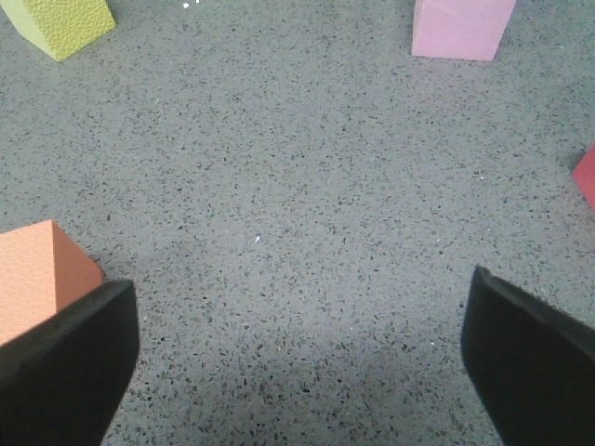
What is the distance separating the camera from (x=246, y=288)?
0.873 ft

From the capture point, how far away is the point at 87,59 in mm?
381

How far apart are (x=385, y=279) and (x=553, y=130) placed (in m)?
0.167

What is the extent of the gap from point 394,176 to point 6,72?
32.5cm

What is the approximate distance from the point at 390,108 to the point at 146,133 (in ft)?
0.591

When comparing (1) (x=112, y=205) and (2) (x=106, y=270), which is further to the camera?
(1) (x=112, y=205)

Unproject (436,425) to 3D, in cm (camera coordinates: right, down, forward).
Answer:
(6.7, 10.8, 22.4)

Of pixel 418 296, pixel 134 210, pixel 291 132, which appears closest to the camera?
pixel 418 296

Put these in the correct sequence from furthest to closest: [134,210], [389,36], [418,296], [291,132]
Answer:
[389,36]
[291,132]
[134,210]
[418,296]

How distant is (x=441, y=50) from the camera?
358 millimetres

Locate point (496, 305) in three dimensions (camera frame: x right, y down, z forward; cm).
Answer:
(3.8, 2.0, 8.8)

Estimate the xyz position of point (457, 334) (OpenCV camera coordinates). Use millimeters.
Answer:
(86, 71, 247)

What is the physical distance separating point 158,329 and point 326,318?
94 mm

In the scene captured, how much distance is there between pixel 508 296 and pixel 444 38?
1.010ft

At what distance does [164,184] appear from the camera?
12.17 inches

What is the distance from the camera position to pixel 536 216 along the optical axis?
0.283m

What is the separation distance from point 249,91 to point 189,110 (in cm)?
4.8

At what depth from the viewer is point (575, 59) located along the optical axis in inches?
14.00

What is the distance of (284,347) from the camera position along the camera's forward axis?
24.7 cm

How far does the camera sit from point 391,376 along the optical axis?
9.31 inches

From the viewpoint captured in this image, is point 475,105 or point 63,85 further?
point 63,85

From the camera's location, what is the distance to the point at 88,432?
78 mm

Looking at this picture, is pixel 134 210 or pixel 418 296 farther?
pixel 134 210
